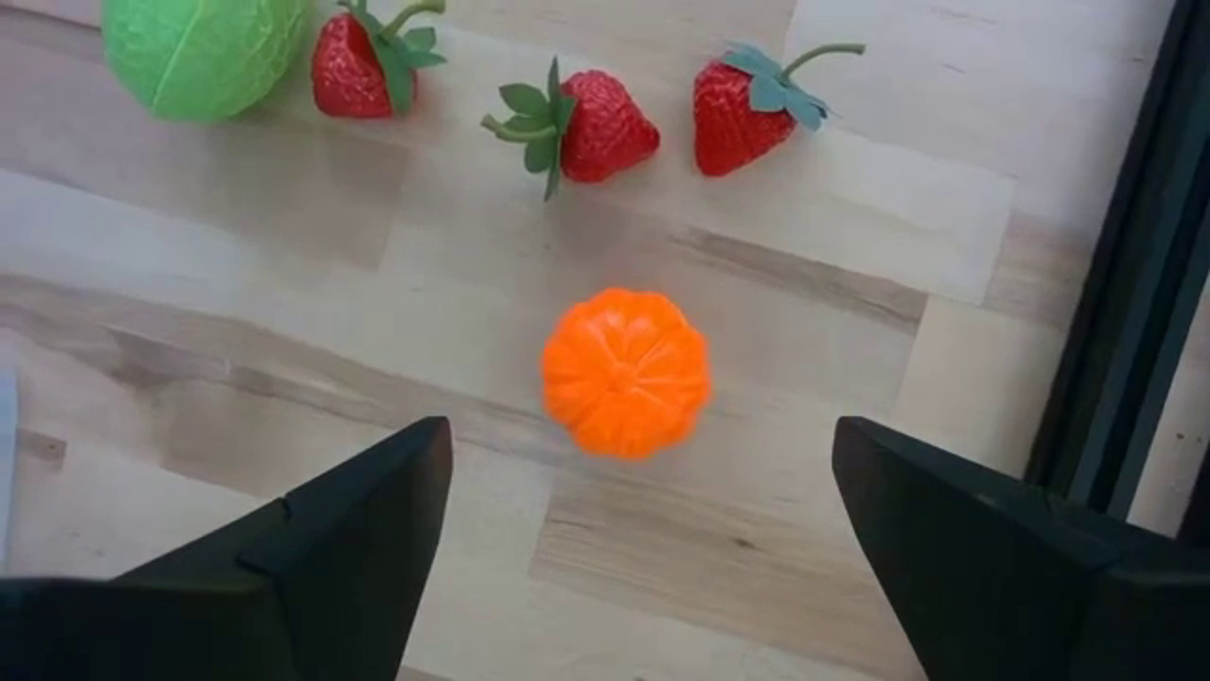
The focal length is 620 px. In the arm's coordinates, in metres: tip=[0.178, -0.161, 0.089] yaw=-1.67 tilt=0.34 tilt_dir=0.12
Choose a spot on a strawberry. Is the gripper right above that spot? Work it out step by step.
Strawberry: at (587, 133)
Going straight down, the gripper lands at: (657, 399)
Gap right in the image: about -0.021 m
Gap up in the image: about 0.076 m
Image right, in the arm's axes = (cos(yaw), sin(yaw)) = (cos(-1.67), sin(-1.67)) = (-0.099, -0.995)
Image up, in the arm's axes = (-sin(yaw), cos(yaw)) = (0.995, -0.099)
Move = gap right * image right + gap up * image up = -0.021 * (-0.099, -0.995) + 0.076 * (0.995, -0.099) = (0.078, 0.013) m
New position = tip + move = (0.178, -0.161) + (0.078, 0.013) = (0.256, -0.148) m
Length of the move = sqrt(0.078^2 + 0.013^2) = 0.079 m
Lined up (within 0.02 m)? 0.079 >= 0.02, so no
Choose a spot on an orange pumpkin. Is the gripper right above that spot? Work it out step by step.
Orange pumpkin: at (624, 358)
Going straight down, the gripper lands at: (657, 399)
Gap right in the image: about -0.009 m
Gap up in the image: about 0.011 m
Image right, in the arm's axes = (cos(yaw), sin(yaw)) = (cos(-1.67), sin(-1.67)) = (-0.099, -0.995)
Image up, in the arm's axes = (-sin(yaw), cos(yaw)) = (0.995, -0.099)
Move = gap right * image right + gap up * image up = -0.009 * (-0.099, -0.995) + 0.011 * (0.995, -0.099) = (0.012, 0.008) m
New position = tip + move = (0.178, -0.161) + (0.012, 0.008) = (0.190, -0.153) m
Length of the move = sqrt(0.012^2 + 0.008^2) = 0.014 m
Lined up (within 0.02 m)? 0.014 < 0.02, so yes
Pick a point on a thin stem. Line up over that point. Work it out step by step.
Thin stem: at (846, 48)
Going straight down, the gripper lands at: (657, 399)
Gap right in the image: about 0.062 m
Gap up in the image: about 0.113 m
Image right, in the arm's axes = (cos(yaw), sin(yaw)) = (cos(-1.67), sin(-1.67)) = (-0.099, -0.995)
Image up, in the arm's axes = (-sin(yaw), cos(yaw)) = (0.995, -0.099)
Move = gap right * image right + gap up * image up = 0.062 * (-0.099, -0.995) + 0.113 * (0.995, -0.099) = (0.106, -0.073) m
New position = tip + move = (0.178, -0.161) + (0.106, -0.073) = (0.284, -0.234) m
Length of the move = sqrt(0.106^2 + (-0.073)^2) = 0.129 m
Lined up before moving (within 0.02 m)? 0.129 >= 0.02, so no
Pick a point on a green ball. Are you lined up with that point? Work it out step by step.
Green ball: at (199, 53)
Going straight down, the gripper lands at: (657, 399)
Gap right in the image: about -0.128 m
Gap up in the image: about 0.096 m
Image right, in the arm's axes = (cos(yaw), sin(yaw)) = (cos(-1.67), sin(-1.67)) = (-0.099, -0.995)
Image up, in the arm's axes = (-sin(yaw), cos(yaw)) = (0.995, -0.099)
Move = gap right * image right + gap up * image up = -0.128 * (-0.099, -0.995) + 0.096 * (0.995, -0.099) = (0.108, 0.118) m
New position = tip + move = (0.178, -0.161) + (0.108, 0.118) = (0.286, -0.043) m
Length of the move = sqrt(0.108^2 + 0.118^2) = 0.160 m
Lined up (within 0.02 m)? 0.160 >= 0.02, so no
